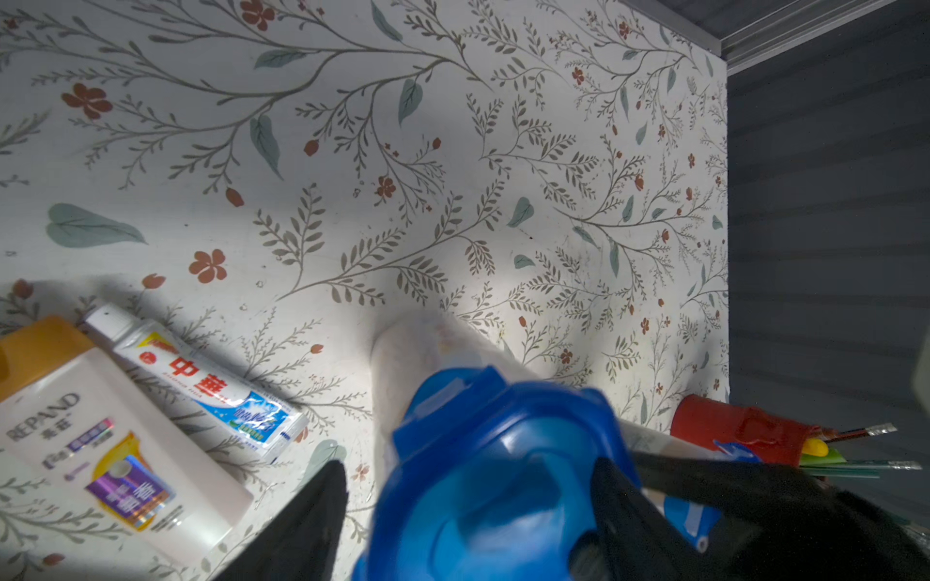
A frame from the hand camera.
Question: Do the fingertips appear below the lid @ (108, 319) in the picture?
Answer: Yes.

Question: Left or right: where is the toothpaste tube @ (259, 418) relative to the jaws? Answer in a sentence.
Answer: To reach the toothpaste tube @ (259, 418), the hand has to go left.

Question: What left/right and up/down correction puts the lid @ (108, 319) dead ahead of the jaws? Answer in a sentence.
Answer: For a straight-on approach to the lid @ (108, 319), shift the end effector 156 mm left and 13 mm up.

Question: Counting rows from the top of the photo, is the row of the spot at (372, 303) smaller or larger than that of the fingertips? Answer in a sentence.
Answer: The row number is smaller for the spot at (372, 303).

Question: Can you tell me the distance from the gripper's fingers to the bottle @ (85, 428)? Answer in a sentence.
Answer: The Euclidean distance from the gripper fingertips to the bottle @ (85, 428) is 160 mm.

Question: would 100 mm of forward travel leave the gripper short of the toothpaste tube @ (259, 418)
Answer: No

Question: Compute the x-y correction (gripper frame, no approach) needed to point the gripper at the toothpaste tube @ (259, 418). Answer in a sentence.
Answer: The in-plane displacement from the gripper axis to the toothpaste tube @ (259, 418) amounts to 112 mm left and 51 mm down.

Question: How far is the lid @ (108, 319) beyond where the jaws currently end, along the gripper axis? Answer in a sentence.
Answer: The along-axis distance from the fingertips to the lid @ (108, 319) works out to 60 mm.

